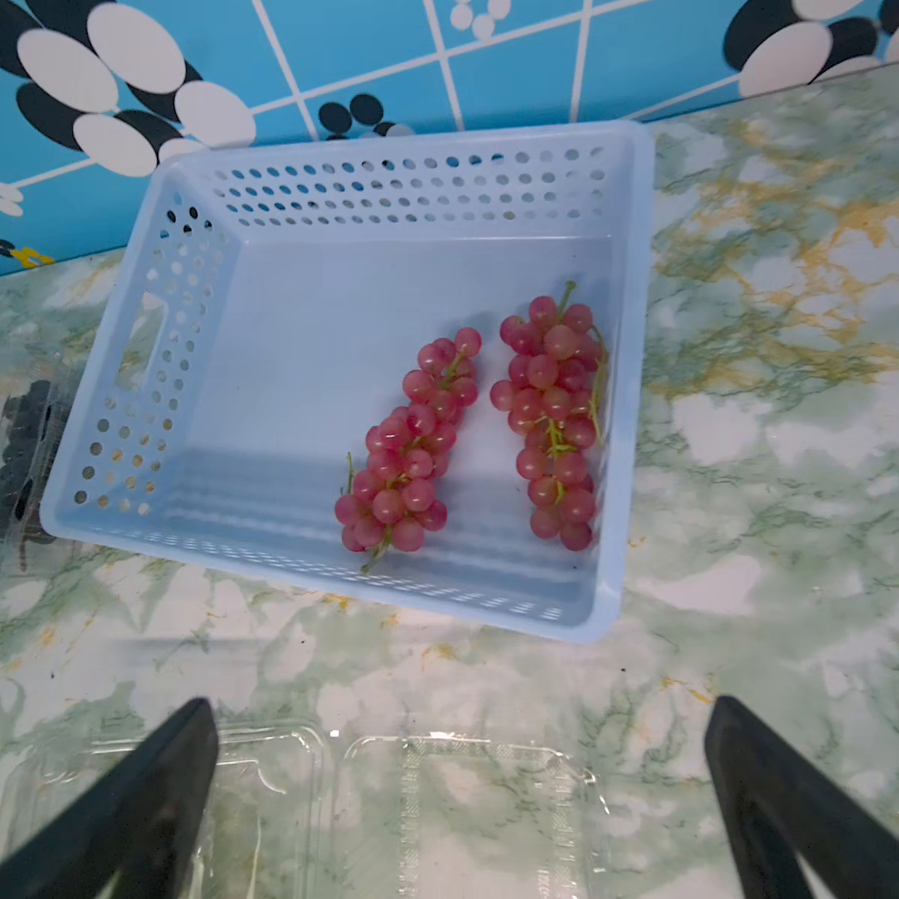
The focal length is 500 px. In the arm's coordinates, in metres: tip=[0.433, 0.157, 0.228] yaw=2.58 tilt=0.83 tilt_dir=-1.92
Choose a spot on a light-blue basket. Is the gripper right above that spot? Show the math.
Light-blue basket: at (322, 233)
Going straight down, the gripper lands at: (532, 664)
Gap right in the image ~ -0.150 m
Gap up in the image ~ 0.294 m
Image right, in the arm's axes = (cos(yaw), sin(yaw)) = (cos(2.58), sin(2.58)) = (-0.846, 0.533)
Image up, in the arm's axes = (-sin(yaw), cos(yaw)) = (-0.533, -0.846)
Move = gap right * image right + gap up * image up = -0.150 * (-0.846, 0.533) + 0.294 * (-0.533, -0.846) = (-0.030, -0.329) m
Target = tip + move = (0.433, 0.157) + (-0.030, -0.329) = (0.403, -0.172) m
Length of the move = sqrt((-0.030)**2 + (-0.329)**2) = 0.330 m
Lined up (within 0.02 m)? 0.330 >= 0.02, so no
